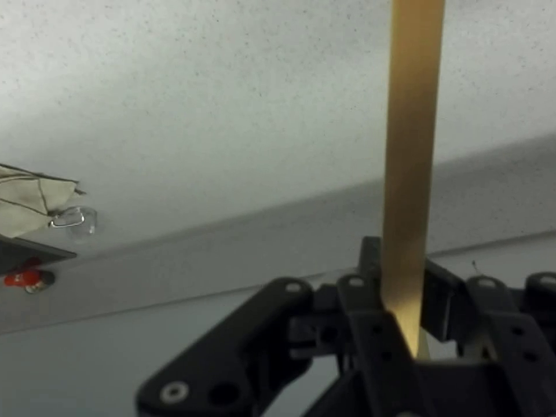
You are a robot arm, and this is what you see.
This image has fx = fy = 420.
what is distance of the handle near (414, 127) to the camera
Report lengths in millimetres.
Around 110 millimetres

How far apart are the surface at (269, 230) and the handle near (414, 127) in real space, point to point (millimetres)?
Around 557 millimetres

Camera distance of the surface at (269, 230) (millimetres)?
Around 662 millimetres

